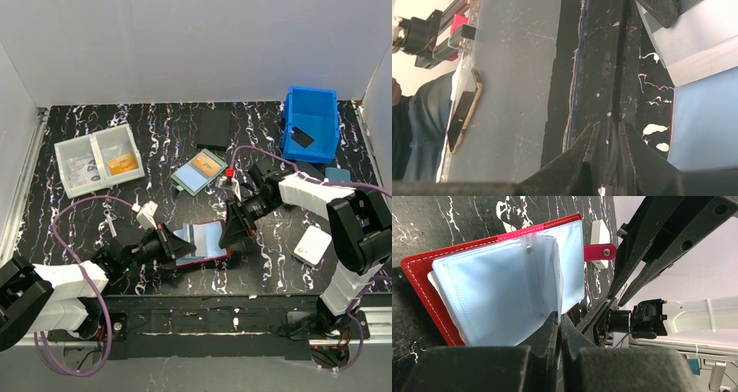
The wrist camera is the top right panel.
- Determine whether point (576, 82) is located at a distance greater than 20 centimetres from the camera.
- Yep.
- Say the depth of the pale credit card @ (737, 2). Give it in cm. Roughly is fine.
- 13 centimetres.
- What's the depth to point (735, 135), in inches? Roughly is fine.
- 5 inches.
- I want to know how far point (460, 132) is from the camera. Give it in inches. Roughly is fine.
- 27 inches.
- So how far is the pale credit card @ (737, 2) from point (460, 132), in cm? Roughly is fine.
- 62 centimetres.
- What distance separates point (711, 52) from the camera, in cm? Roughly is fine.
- 15 centimetres.
